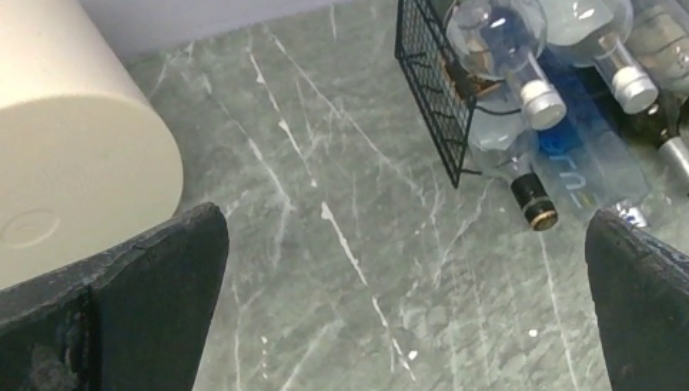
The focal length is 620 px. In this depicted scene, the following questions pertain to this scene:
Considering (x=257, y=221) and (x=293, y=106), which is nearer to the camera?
(x=257, y=221)

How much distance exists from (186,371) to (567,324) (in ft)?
1.625

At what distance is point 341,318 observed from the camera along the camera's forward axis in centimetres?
56.6

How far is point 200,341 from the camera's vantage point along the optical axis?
0.460 ft

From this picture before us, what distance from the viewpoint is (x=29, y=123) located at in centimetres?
39.5

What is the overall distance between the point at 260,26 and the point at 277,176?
22.6 centimetres

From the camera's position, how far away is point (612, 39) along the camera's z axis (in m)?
0.536

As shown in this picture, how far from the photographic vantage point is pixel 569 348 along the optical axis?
0.546 metres

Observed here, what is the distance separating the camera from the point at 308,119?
2.254 feet

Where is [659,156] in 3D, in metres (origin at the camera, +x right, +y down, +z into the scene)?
(0.359, -0.043, 0.660)

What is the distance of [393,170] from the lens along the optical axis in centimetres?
65.1

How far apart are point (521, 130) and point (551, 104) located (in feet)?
0.324

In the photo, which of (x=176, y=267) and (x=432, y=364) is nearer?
(x=176, y=267)

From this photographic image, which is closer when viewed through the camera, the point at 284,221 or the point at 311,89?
the point at 284,221

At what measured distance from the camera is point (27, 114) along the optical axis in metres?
0.391

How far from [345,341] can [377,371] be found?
38 millimetres

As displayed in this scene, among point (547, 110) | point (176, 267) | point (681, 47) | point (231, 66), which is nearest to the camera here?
point (176, 267)

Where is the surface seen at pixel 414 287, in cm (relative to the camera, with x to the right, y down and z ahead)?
(6.7, 8.5, 58.1)

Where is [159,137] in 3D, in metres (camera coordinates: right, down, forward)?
(-0.134, -0.044, 0.474)

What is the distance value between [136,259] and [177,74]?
65.0cm

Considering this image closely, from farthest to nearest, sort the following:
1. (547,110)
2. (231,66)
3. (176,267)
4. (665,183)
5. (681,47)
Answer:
(231,66) > (665,183) > (681,47) > (547,110) > (176,267)

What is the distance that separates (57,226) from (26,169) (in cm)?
7.0

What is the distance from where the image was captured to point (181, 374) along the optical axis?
5.08 inches
